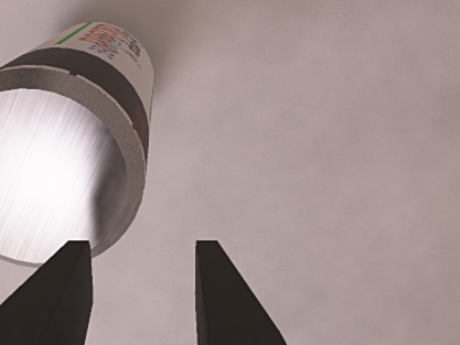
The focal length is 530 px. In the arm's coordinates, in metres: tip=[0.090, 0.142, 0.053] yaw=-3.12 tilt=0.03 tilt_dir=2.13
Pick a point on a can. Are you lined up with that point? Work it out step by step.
Can: at (49, 147)
Spot straight below the gripper: (154, 114)
Error right in the image ≈ -0.021 m
Error up in the image ≈ 0.026 m (as if seen from straight overhead; perspective puts the point's pixel below the landing spot)
Image right, in the arm's axes = (cos(yaw), sin(yaw)) = (cos(-3.12), sin(-3.12)) = (-1.000, -0.022)
Image up, in the arm's axes = (-sin(yaw), cos(yaw)) = (0.022, -1.000)
Move = error right * image right + error up * image up = -0.021 * (-1.000, -0.022) + 0.026 * (0.022, -1.000) = (0.022, -0.026) m
New position = tip + move = (0.090, 0.142) + (0.022, -0.026) = (0.112, 0.116) m
Distance to move = sqrt(0.022^2 + (-0.026)^2) = 0.034 m
Lined up (within 0.02 m)? 0.034 >= 0.02, so no
